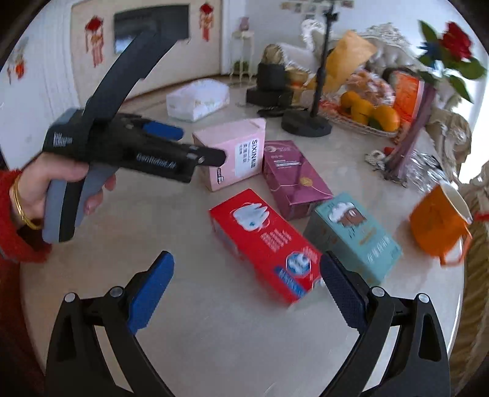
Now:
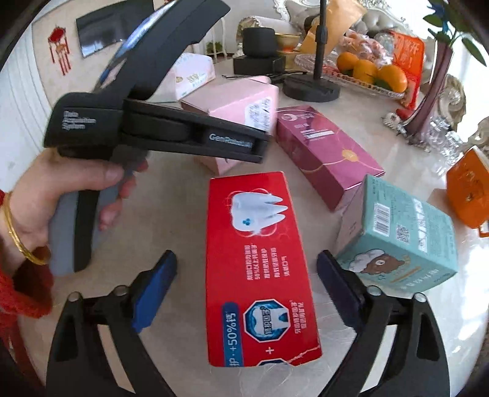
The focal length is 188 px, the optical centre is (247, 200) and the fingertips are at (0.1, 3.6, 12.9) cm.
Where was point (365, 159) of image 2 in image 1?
[318, 185]
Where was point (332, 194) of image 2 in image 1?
[285, 208]
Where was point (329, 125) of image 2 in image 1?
[299, 158]
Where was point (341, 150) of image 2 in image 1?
[300, 177]
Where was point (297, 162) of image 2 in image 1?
[268, 184]
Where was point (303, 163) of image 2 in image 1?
[271, 184]
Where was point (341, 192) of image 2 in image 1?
[289, 208]
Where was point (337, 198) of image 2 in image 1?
[287, 211]
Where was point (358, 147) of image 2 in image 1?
[316, 175]
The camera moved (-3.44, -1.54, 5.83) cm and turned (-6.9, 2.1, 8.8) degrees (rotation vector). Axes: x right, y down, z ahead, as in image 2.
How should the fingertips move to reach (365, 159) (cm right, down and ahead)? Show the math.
Same point in image 1: (318, 185)
Lens distortion: too large to triangulate
Depth by eye ≈ 13.7 cm
Right of the camera ≈ 10.2 cm
Down from the camera ≈ -3.6 cm
Offset = (right, down, depth) − fingertips = (10.2, -3.6, 13.7) − (0.1, 3.6, 12.9) = (10.1, -7.2, 0.8) cm
If I closed now, would that point be between the fingertips? no
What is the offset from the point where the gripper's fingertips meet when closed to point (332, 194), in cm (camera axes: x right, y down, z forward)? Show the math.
Same point in image 1: (285, 208)
Lens distortion: too large to triangulate
Depth by eye ≈ 13.2 cm
Right of the camera ≈ 6.5 cm
Down from the camera ≈ -0.4 cm
Offset = (right, down, depth) − fingertips = (6.5, -0.4, 13.2) − (0.1, 3.6, 12.9) = (6.4, -4.0, 0.3) cm
If I closed now, would that point be between the fingertips? no
